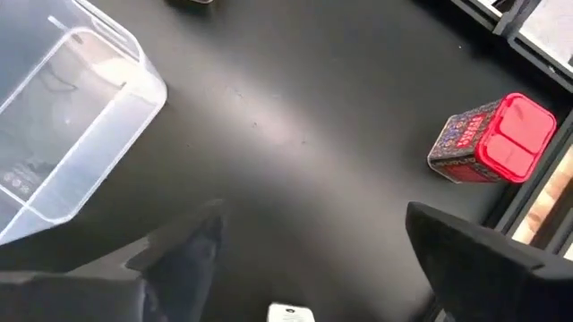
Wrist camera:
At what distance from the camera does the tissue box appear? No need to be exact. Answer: no tissue box visible
